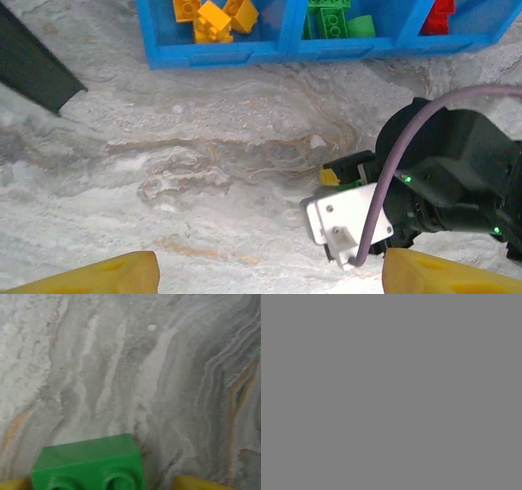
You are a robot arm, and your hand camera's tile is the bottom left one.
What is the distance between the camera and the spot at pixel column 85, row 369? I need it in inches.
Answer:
Approximately 3.5 in.
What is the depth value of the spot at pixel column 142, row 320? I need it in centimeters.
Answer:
Somewhere near 8.9 cm.
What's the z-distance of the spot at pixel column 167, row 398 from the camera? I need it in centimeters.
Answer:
I'd say 9.4 cm.
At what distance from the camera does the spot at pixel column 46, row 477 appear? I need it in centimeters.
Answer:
Roughly 7.0 cm.
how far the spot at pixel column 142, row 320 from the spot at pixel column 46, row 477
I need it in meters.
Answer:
Roughly 0.058 m.
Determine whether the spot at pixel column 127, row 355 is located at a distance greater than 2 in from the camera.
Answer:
Yes
